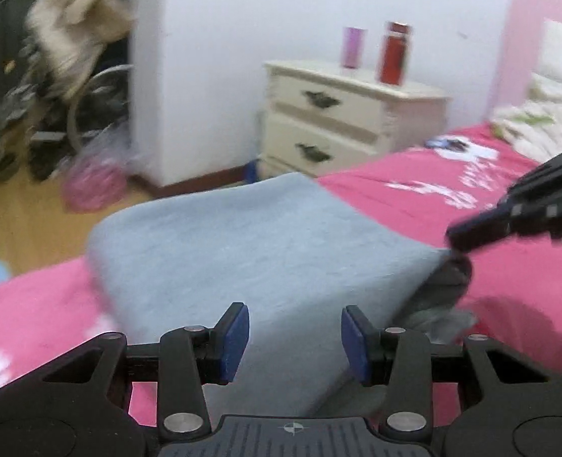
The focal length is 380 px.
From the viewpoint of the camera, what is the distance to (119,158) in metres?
1.385

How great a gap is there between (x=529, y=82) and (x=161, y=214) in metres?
1.160

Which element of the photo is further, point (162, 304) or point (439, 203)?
point (439, 203)

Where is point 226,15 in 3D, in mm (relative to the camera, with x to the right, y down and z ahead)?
(-201, -764, 1216)

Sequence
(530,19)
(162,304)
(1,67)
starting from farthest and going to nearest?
(1,67) > (530,19) > (162,304)

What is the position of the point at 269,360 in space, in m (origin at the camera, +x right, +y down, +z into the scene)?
(-0.006, 0.066, 0.184)

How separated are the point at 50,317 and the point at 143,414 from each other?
4.66 inches

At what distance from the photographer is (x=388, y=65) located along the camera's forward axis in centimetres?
103.1

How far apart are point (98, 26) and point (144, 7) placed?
203 millimetres

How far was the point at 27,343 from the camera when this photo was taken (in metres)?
0.228

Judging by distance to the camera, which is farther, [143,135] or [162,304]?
[143,135]

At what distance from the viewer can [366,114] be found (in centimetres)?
106.6

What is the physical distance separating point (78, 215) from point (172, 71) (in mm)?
624

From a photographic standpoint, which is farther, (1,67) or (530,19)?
(1,67)

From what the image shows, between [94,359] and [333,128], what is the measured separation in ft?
3.815

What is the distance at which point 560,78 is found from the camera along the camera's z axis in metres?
0.839

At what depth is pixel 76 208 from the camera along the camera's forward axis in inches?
51.15

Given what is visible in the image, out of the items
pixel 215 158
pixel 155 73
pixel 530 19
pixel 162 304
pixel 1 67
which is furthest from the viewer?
pixel 1 67

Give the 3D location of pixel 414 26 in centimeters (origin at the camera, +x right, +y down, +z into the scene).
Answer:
(49.9, -76.5, 123.1)

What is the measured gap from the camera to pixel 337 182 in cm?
51.8

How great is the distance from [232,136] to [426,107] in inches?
30.13

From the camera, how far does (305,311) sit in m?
0.210

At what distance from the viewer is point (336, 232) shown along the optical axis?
1.011 ft
